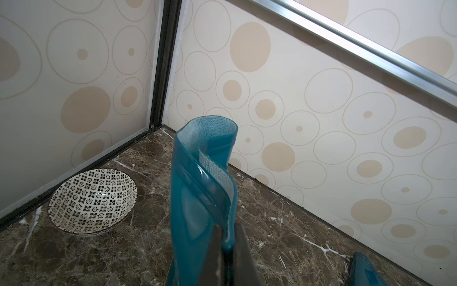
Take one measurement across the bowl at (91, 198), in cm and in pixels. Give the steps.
True size ≈ 10.3 cm
Edges: (87, 171), (97, 232)
Apparent size = √((97 − 87)² + (232 − 171)²) = 62 px
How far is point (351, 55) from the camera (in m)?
0.355
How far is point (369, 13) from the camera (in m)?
0.318
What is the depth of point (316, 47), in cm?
36.9
